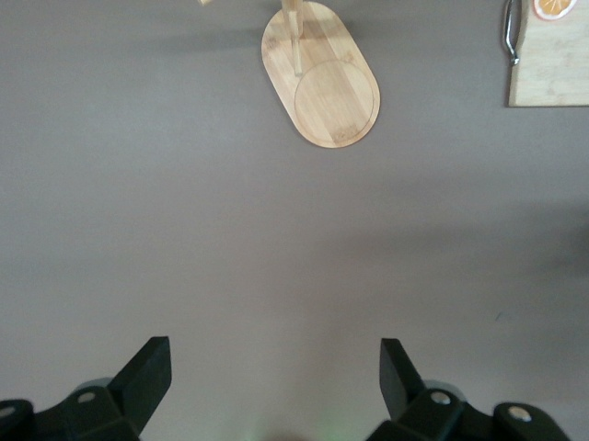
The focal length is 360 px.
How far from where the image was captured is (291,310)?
0.622 metres

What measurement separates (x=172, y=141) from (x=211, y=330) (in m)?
0.331

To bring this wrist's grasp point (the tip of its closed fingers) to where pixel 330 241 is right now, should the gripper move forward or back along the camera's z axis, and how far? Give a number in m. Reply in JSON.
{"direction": "forward", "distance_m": 0.431}

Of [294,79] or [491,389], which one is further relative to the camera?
[491,389]

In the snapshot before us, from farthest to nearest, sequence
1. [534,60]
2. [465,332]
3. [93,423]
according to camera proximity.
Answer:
1. [465,332]
2. [534,60]
3. [93,423]

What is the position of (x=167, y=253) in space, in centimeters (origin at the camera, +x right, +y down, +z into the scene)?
(-22.1, 4.9, 60.4)

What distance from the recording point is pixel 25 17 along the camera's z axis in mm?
530

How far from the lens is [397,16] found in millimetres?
523

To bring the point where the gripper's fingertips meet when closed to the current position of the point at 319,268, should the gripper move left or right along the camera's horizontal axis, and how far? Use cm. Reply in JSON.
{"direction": "right", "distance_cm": 4.8}

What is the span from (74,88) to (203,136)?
0.213 meters

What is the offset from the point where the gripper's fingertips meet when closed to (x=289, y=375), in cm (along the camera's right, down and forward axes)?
(-0.4, 21.4, 48.5)

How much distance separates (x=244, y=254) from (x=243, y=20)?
36.3 centimetres

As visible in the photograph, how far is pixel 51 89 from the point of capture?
1.807ft

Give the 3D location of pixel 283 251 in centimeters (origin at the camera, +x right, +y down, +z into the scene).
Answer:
(-2.3, 4.5, 60.0)

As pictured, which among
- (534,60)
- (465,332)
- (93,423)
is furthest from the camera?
(465,332)

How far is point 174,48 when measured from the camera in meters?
0.536

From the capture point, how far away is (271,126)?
0.558 m

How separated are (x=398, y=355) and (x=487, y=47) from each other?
56.3 centimetres

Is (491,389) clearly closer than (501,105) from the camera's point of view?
No

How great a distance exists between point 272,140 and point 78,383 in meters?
0.576

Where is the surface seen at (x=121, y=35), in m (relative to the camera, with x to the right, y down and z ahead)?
(-0.265, -0.286, 0.534)

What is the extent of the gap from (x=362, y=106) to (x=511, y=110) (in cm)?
23.3

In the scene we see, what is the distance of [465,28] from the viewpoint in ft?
1.720

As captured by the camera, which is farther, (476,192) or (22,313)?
(22,313)

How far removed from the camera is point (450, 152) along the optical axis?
1.844ft

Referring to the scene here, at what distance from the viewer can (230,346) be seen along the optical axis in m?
0.639

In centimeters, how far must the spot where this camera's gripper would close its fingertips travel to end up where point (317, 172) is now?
43.5
